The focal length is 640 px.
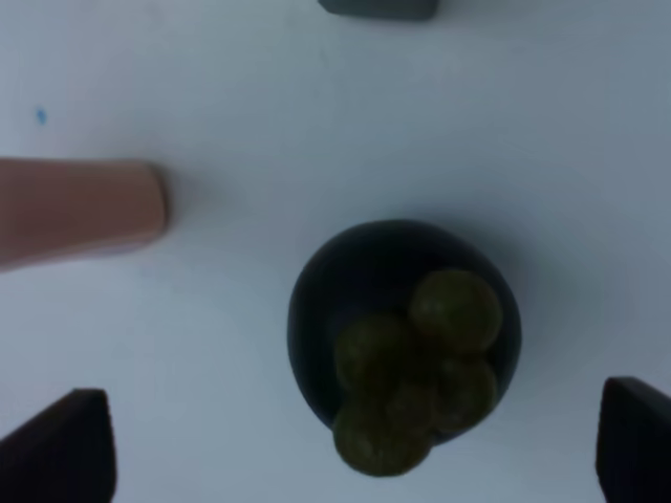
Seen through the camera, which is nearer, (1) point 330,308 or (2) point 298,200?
(1) point 330,308

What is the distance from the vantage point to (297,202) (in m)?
0.21

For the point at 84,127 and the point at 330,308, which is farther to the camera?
the point at 84,127

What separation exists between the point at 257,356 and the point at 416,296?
0.08 meters

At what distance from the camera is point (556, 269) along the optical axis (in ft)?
0.65

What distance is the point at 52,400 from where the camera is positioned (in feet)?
0.76

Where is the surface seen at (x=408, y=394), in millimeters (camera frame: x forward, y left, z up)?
(141, -15, -31)

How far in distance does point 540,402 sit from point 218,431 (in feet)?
0.35

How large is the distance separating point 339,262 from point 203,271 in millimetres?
68

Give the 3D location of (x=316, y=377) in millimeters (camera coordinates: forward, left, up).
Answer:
(163, 6, -32)

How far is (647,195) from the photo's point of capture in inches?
7.54

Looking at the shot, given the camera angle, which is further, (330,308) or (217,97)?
(217,97)

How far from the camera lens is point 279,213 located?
0.21m

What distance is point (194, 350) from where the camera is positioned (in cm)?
22.0

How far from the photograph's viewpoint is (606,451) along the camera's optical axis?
0.380ft

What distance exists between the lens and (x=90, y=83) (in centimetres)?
21.6

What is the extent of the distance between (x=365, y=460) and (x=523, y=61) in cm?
12.7

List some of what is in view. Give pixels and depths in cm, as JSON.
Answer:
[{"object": "dark mangosteen", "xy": [404, 335], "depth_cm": 14.6}, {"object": "pink bottle", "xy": [79, 210], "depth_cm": 16.7}]
